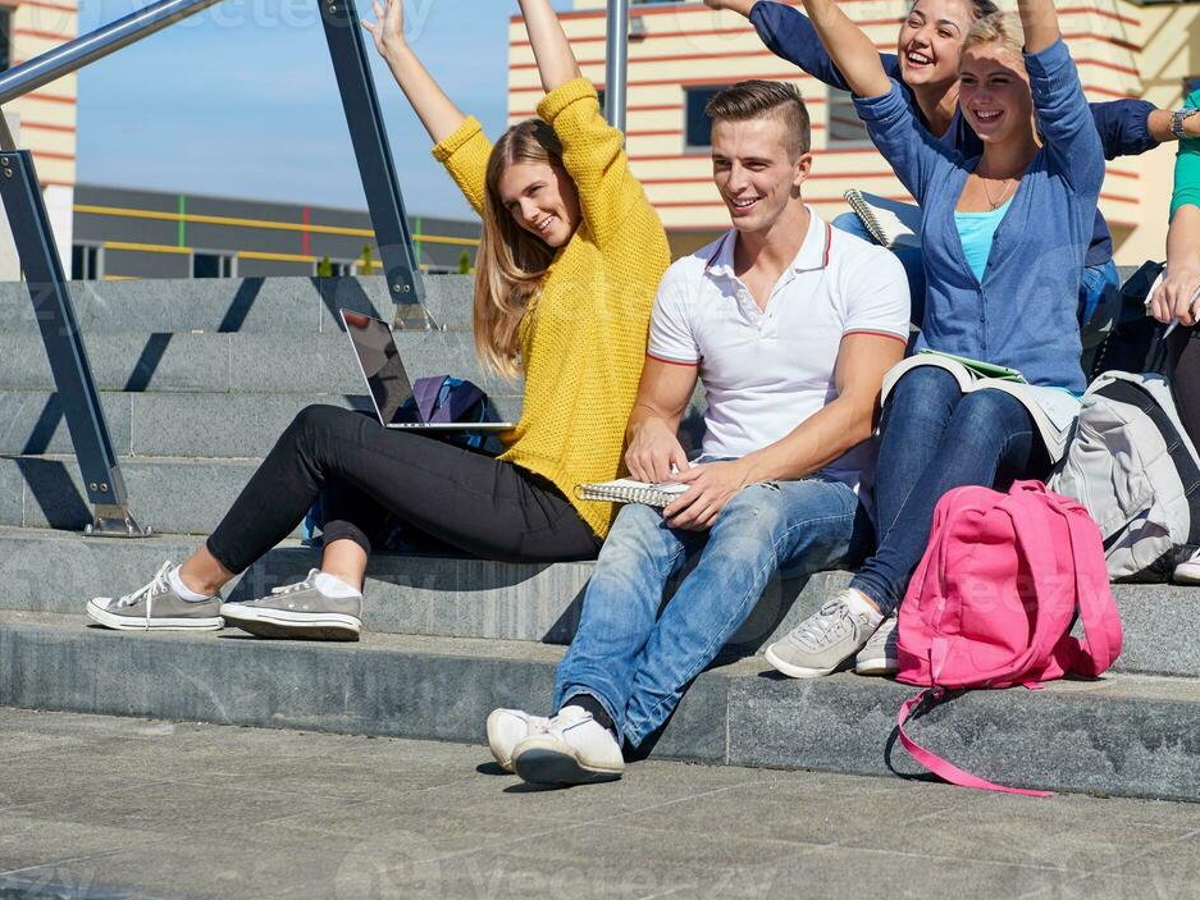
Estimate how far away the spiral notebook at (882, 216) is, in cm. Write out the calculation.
Endpoints: (845, 200), (920, 221)
Real span ≈ 21.0 cm
Span in the image = √((920 - 845)² + (221 - 200)²) = 78 px
Focal length ≈ 1970 px
Depth = focal length × real span / span in the image = 1970 × 21.0 / 78 = 530.4 cm
